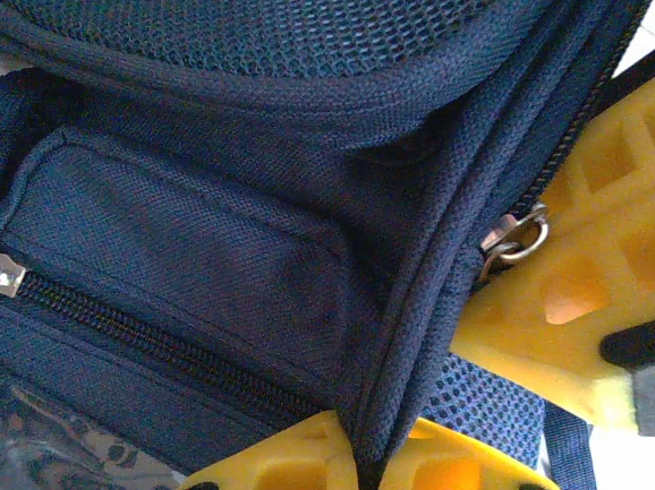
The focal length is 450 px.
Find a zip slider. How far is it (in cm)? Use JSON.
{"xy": [7, 274], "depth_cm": 11.3}
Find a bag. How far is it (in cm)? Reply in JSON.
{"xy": [249, 195], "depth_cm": 10.3}
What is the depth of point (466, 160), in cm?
7.3
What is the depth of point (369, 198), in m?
0.09
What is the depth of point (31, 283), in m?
0.11
